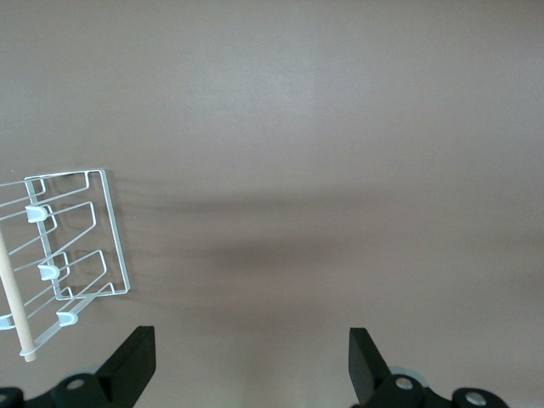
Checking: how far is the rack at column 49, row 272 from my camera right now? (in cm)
roughly 43.5 centimeters

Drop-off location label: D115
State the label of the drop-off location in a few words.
Location D115

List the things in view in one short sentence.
A white wire rack, a pale rod, two black gripper fingers and a plain greyish surface are in view.

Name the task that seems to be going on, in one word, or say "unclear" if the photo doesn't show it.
Unclear

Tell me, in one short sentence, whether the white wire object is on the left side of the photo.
Yes, the white wire object is on the left side.

